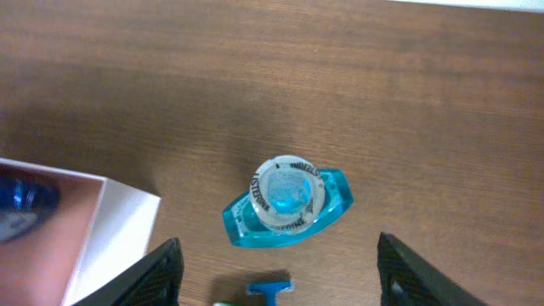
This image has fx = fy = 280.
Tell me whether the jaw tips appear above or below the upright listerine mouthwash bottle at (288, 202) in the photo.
below
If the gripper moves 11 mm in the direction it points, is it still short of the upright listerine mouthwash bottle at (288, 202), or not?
yes
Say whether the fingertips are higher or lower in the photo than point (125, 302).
higher
